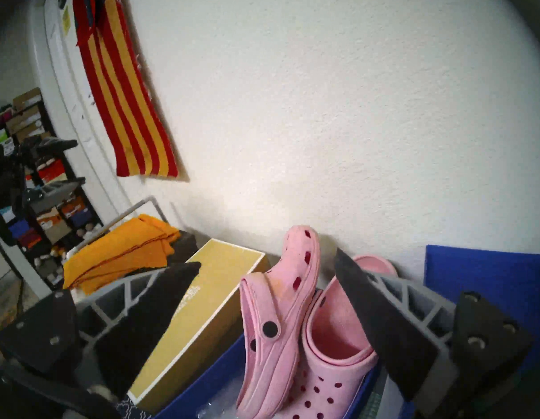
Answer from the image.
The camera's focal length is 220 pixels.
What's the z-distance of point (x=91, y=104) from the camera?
67.1 cm
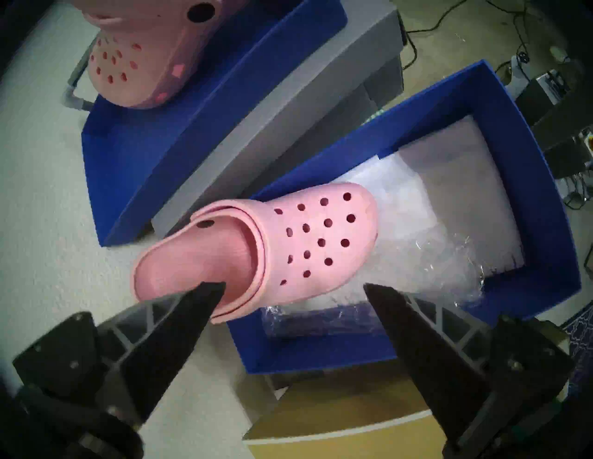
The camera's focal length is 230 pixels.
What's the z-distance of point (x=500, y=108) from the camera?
12.3 cm
